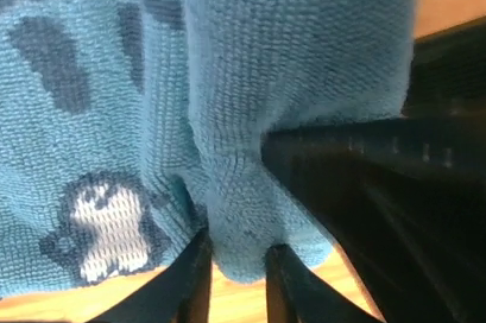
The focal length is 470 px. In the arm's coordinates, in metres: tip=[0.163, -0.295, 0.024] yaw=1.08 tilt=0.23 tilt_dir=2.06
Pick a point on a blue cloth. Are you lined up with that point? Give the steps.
Blue cloth: at (94, 51)
Going straight down, the gripper lands at: (237, 244)
Gap right in the picture ≈ -0.033 m
Gap up in the picture ≈ 0.068 m
Picture right, in the arm's axes = (cos(yaw), sin(yaw)) = (cos(1.08), sin(1.08)) = (0.471, 0.882)
Picture up, in the arm's axes = (-sin(yaw), cos(yaw)) = (-0.882, 0.471)
Move = gap right × picture right + gap up × picture up = -0.033 × (0.471, 0.882) + 0.068 × (-0.882, 0.471) = (-0.076, 0.003) m
Goal = tip + move = (0.163, -0.295) + (-0.076, 0.003) = (0.087, -0.292) m
Distance to move = √((-0.076)² + 0.003²) = 0.076 m
Lined up (within 0.02 m)? 0.076 ≥ 0.02, so no
